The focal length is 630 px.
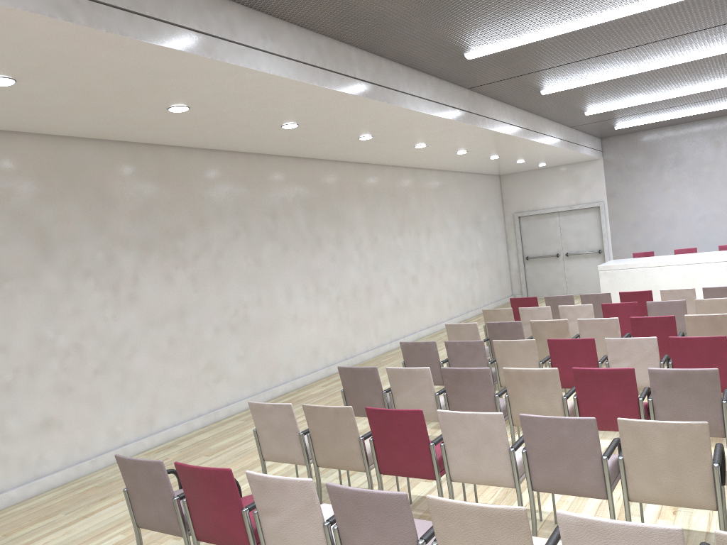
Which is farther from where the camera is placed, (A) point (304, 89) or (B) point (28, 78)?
(A) point (304, 89)

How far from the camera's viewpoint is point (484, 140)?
34.4ft

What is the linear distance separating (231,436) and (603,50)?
6.34 meters

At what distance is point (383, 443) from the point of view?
436 cm

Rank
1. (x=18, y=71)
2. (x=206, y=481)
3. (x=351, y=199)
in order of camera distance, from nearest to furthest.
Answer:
(x=206, y=481)
(x=18, y=71)
(x=351, y=199)

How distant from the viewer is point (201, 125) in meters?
6.84

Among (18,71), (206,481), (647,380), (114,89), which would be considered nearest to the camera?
(206,481)

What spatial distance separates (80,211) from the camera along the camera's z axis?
6.69 m

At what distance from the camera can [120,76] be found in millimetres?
4815

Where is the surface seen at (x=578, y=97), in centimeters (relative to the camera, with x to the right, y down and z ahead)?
(352, -288, 1031)

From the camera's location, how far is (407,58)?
697 centimetres

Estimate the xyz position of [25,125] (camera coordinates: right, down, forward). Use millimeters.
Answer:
(-3183, -1392, 5924)

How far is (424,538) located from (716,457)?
1.72 m

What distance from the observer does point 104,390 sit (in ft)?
22.2

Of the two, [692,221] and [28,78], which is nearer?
[28,78]

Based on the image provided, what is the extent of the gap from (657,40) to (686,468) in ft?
19.1

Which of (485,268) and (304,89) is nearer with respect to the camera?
(304,89)

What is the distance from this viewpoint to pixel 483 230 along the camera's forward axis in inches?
639

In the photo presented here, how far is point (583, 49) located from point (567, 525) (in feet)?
21.1

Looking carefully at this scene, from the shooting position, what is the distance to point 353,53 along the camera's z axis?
6307mm

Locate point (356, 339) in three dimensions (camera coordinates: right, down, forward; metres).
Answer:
(-0.12, 1.15, 10.93)

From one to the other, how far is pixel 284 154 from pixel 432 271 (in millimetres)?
5264

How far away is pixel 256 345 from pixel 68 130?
3.79 meters
